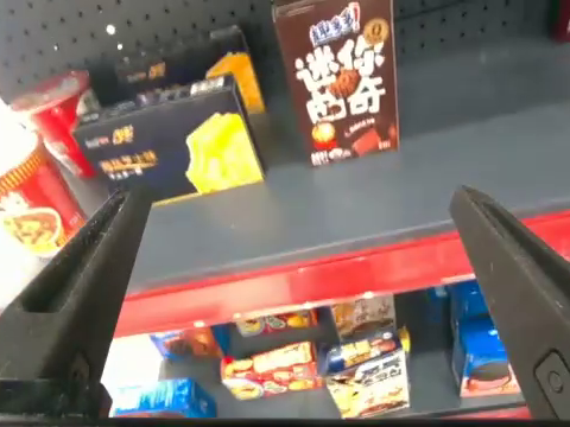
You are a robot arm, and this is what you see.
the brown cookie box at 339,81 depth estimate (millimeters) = 331
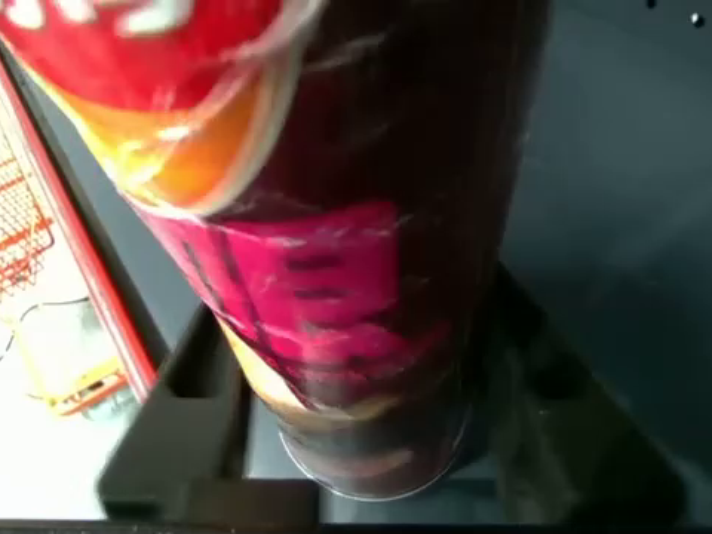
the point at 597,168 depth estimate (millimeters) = 241
